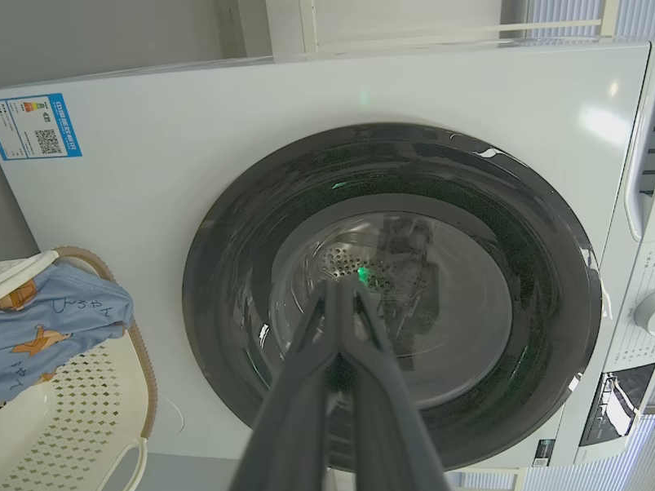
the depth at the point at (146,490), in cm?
77.8 centimetres
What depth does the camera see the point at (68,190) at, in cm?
44.6 centimetres
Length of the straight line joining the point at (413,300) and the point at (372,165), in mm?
206 millimetres
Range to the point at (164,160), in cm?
41.2 centimetres
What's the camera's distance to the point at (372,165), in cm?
37.2 centimetres
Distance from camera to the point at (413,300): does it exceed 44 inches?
No
